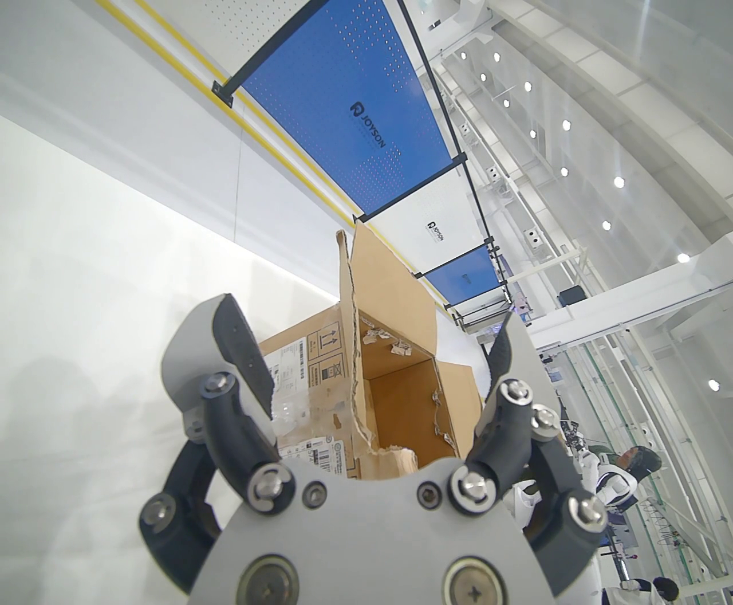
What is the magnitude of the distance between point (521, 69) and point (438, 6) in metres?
2.29

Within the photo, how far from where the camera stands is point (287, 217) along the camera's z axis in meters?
1.70

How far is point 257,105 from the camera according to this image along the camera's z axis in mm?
1717

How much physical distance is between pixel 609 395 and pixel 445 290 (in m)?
4.72

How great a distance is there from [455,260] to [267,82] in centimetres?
282.0

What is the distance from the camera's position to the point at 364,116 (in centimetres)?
185.3

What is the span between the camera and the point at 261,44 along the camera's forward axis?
4.763ft

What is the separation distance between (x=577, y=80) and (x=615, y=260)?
3796 millimetres

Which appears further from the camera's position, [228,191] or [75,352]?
[228,191]

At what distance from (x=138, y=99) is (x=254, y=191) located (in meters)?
0.60

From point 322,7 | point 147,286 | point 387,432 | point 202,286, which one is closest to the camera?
point 147,286

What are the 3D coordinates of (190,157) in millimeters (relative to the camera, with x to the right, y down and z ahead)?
(-843, -673, 1220)

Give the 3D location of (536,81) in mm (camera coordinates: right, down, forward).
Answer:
(3650, -4970, 5774)

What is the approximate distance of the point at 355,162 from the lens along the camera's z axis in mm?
2152

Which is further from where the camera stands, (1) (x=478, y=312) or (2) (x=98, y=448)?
(1) (x=478, y=312)

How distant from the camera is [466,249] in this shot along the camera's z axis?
346.4 centimetres

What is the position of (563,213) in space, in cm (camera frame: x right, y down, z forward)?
(431.4, -203.2, 604.2)

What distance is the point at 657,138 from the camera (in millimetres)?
4134

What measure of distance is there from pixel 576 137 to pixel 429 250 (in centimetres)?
504.5

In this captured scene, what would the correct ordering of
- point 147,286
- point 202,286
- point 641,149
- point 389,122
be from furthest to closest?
point 641,149, point 389,122, point 202,286, point 147,286

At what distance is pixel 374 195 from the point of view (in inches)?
97.32

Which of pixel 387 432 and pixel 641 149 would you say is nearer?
pixel 387 432

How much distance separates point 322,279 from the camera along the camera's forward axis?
1.77 meters
